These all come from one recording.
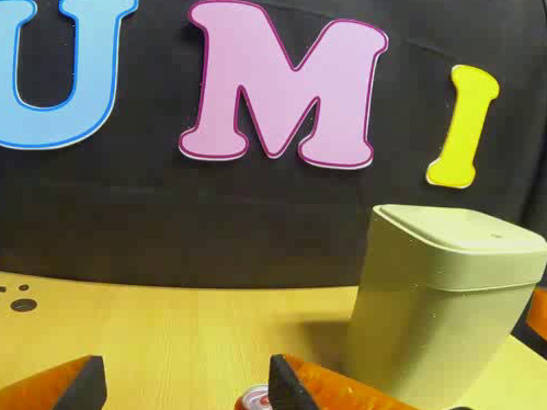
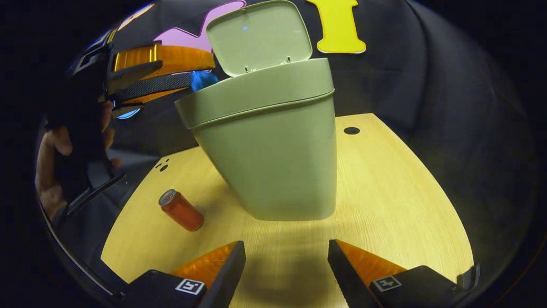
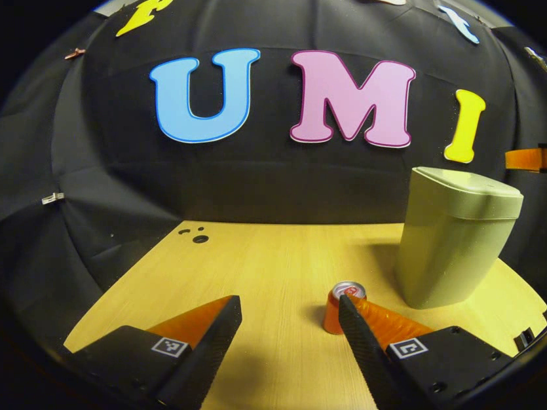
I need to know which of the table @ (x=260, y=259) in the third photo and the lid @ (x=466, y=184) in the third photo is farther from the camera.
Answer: the table
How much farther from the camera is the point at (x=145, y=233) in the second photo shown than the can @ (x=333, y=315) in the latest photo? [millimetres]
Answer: 120 mm
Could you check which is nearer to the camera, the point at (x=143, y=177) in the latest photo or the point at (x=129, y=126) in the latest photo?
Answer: the point at (x=129, y=126) in the latest photo
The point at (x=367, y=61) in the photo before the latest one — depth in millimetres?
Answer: 411 mm
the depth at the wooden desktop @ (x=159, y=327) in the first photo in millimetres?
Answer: 559 mm
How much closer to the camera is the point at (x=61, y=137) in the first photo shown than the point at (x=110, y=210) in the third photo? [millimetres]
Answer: 128 mm
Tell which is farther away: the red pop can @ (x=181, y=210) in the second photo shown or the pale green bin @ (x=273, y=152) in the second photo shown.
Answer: the red pop can
